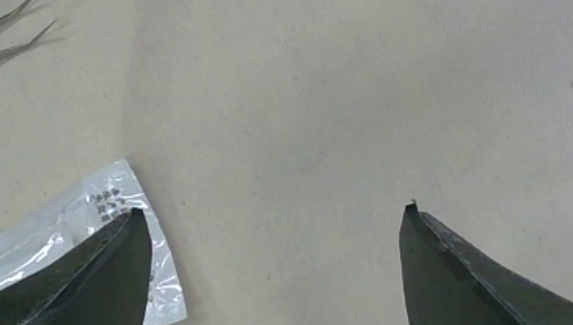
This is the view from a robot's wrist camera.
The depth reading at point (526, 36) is 25.7 centimetres.
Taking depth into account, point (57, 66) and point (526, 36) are 17.5 centimetres apart.
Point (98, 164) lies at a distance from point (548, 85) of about 16.8 centimetres.
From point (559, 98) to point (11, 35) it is 20.4 centimetres.
